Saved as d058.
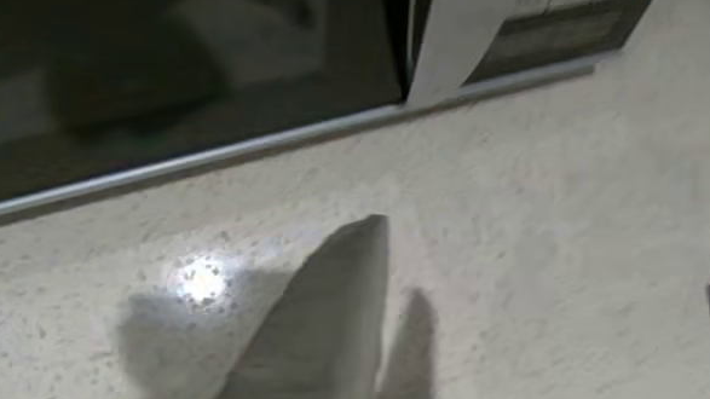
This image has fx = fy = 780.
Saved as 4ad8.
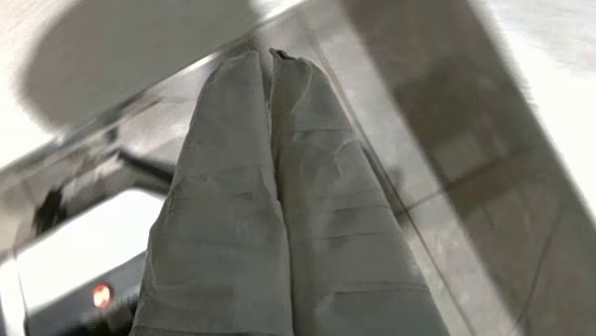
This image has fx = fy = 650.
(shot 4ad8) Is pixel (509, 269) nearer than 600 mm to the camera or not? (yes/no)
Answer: Yes.
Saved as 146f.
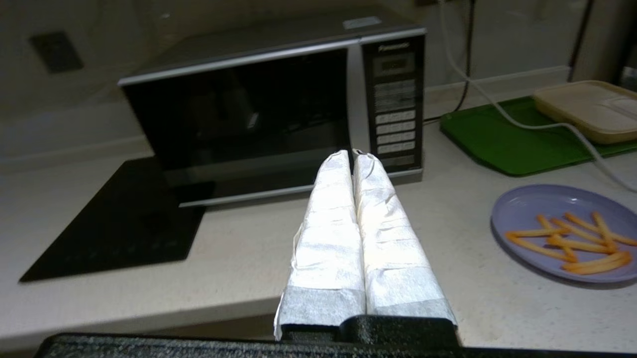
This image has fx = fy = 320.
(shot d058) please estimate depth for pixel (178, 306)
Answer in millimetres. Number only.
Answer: 352
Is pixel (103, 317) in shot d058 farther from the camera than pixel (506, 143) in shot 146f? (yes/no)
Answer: No.
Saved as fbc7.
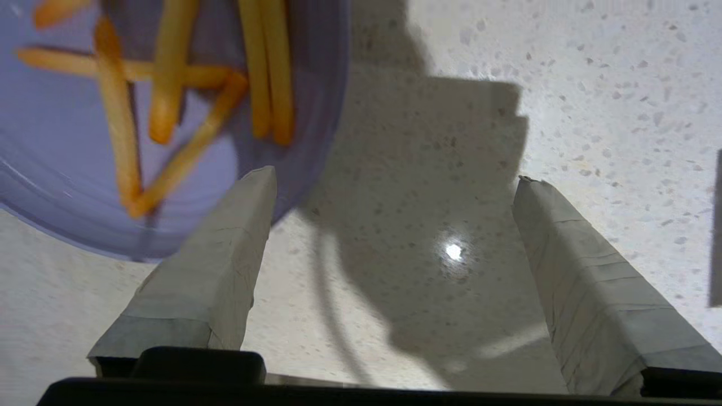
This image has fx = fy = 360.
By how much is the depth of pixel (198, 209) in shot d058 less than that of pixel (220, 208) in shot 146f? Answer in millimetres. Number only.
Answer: 275
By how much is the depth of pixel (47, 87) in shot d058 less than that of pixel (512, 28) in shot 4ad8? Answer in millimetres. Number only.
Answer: 80
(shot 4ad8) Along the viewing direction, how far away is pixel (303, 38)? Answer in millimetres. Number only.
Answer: 353
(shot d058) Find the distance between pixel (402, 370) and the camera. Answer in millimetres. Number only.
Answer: 345
